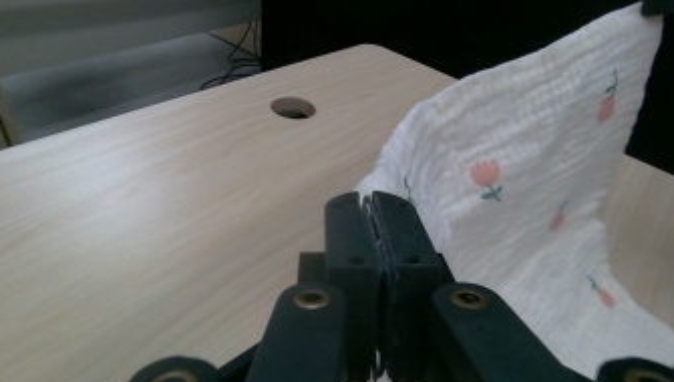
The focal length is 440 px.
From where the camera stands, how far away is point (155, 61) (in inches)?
77.12

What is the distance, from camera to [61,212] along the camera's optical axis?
0.309m

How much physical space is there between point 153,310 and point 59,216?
11.3cm

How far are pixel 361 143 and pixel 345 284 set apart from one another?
37.4 cm

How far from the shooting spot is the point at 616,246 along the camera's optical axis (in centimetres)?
37.9

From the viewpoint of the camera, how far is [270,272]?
0.977 feet

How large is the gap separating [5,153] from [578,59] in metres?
0.412

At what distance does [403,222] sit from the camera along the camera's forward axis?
0.299ft

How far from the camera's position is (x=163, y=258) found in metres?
0.292

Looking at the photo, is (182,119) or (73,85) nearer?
(182,119)

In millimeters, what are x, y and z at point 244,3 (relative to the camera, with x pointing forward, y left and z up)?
(1855, 393, 797)

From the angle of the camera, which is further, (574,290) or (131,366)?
(574,290)

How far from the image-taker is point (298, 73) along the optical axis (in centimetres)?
54.7

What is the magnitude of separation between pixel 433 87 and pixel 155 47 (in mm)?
1871

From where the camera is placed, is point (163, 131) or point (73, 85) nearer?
point (163, 131)

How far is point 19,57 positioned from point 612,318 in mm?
1535

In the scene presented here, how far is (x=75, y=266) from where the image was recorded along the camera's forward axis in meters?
0.276

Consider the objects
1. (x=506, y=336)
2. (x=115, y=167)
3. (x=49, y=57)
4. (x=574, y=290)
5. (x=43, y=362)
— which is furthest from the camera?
(x=49, y=57)

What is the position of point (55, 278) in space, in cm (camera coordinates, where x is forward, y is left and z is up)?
(26.6, 17.7, -5.5)

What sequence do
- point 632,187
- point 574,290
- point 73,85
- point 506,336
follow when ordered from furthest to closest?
point 73,85 > point 632,187 > point 574,290 > point 506,336

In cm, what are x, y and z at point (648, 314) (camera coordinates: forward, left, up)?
(31.6, -22.4, -8.9)

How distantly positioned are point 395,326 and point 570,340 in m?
0.262

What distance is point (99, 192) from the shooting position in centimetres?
33.2
